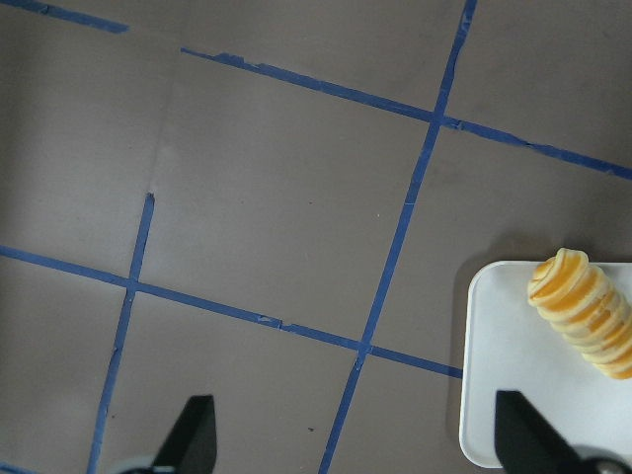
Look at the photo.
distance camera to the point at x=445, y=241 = 45 cm
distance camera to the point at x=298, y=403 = 48 cm
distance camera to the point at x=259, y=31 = 42 cm
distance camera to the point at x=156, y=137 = 44 cm
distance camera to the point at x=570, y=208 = 44 cm
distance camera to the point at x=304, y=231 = 45 cm
